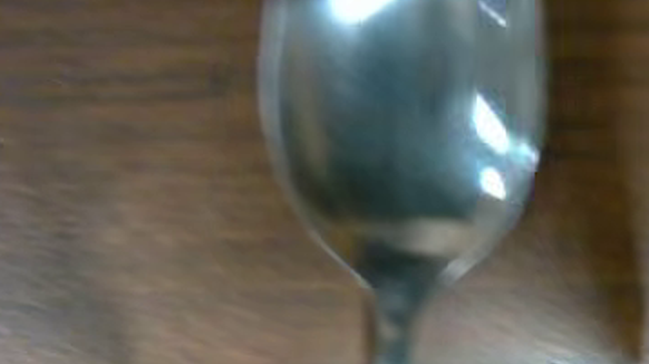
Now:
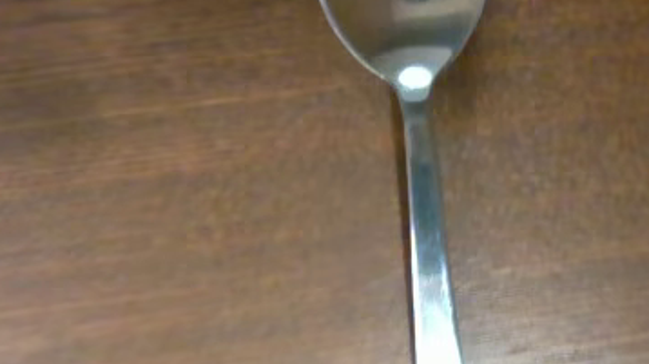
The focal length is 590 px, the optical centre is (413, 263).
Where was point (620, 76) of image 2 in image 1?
out of view
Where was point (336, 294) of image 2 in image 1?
out of view
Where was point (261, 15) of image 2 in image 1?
out of view
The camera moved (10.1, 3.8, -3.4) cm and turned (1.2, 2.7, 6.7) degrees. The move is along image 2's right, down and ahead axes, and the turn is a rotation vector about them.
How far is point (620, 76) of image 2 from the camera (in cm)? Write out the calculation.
Match in image 1: out of view, so can't triangulate
Depth by eye ~ 15.2 cm
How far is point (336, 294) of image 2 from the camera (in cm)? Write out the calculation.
Match in image 1: out of view, so can't triangulate
Depth by eye ~ 16.0 cm
